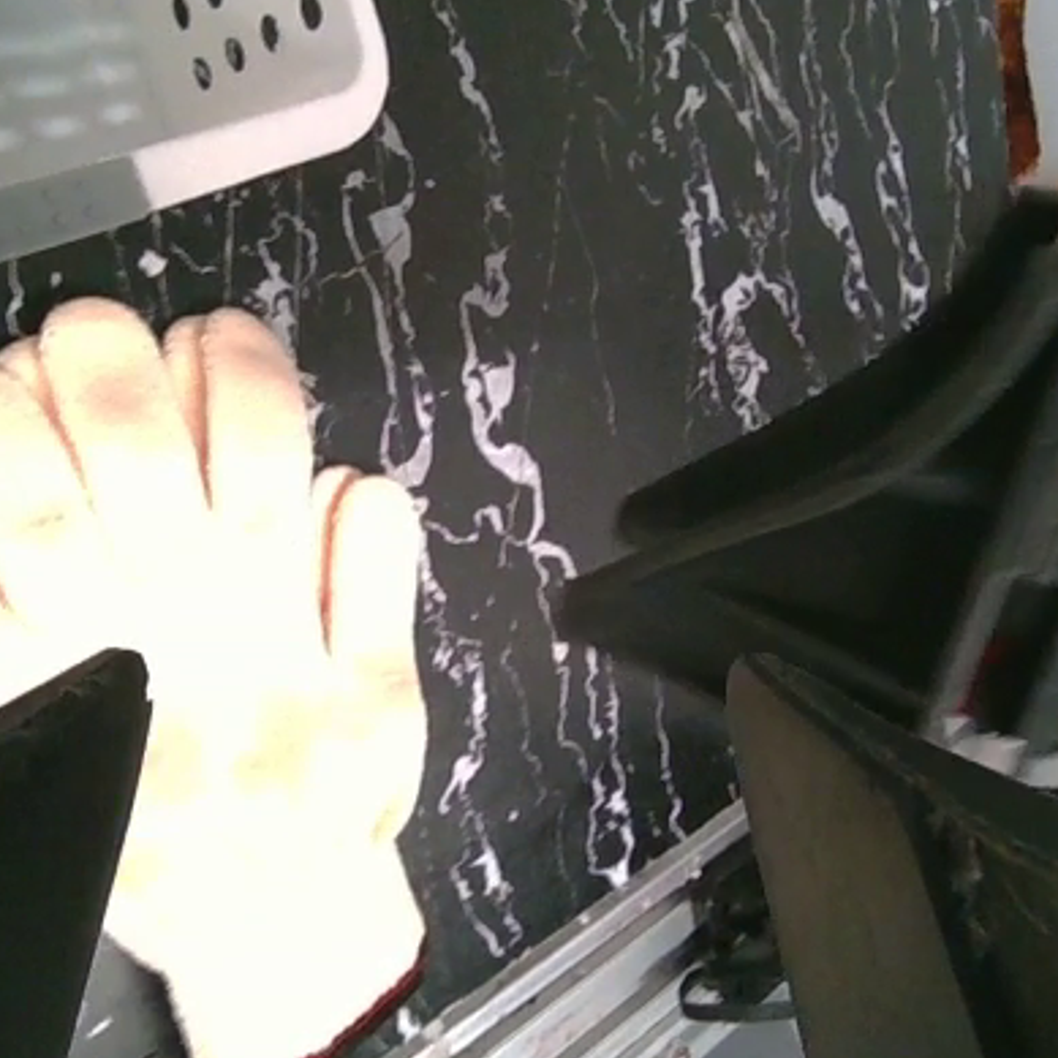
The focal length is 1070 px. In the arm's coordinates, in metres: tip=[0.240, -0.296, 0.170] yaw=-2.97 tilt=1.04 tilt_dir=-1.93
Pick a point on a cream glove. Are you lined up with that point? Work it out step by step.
Cream glove: at (101, 490)
Spot straight below the gripper: (50, 601)
Gap right in the picture ≈ 0.013 m
Gap up in the picture ≈ 0.027 m
Picture right, in the arm's axes = (cos(yaw), sin(yaw)) = (cos(-2.97), sin(-2.97)) = (-0.985, -0.171)
Picture up, in the arm's axes = (-sin(yaw), cos(yaw)) = (0.171, -0.985)
Move = gap right × picture right + gap up × picture up = 0.013 × (-0.985, -0.171) + 0.027 × (0.171, -0.985) = (-0.008, -0.029) m
Target = tip + move = (0.240, -0.296) + (-0.008, -0.029) = (0.232, -0.325) m
Distance to move = √((-0.008)² + (-0.029)²) = 0.030 m
Lined up (within 0.02 m)? 0.030 ≥ 0.02, so no
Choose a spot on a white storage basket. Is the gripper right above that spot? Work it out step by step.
White storage basket: at (121, 50)
Spot straight below the gripper: (50, 601)
Gap right in the picture ≈ 0.018 m
Gap up in the picture ≈ 0.140 m
Picture right, in the arm's axes = (cos(yaw), sin(yaw)) = (cos(-2.97), sin(-2.97)) = (-0.985, -0.171)
Picture up, in the arm's axes = (-sin(yaw), cos(yaw)) = (0.171, -0.985)
Move = gap right × picture right + gap up × picture up = 0.018 × (-0.985, -0.171) + 0.140 × (0.171, -0.985) = (0.006, -0.141) m
Target = tip + move = (0.240, -0.296) + (0.006, -0.141) = (0.246, -0.437) m
Distance to move = √(0.006² + (-0.141)²) = 0.141 m
Lined up (within 0.02 m)? 0.141 ≥ 0.02, so no
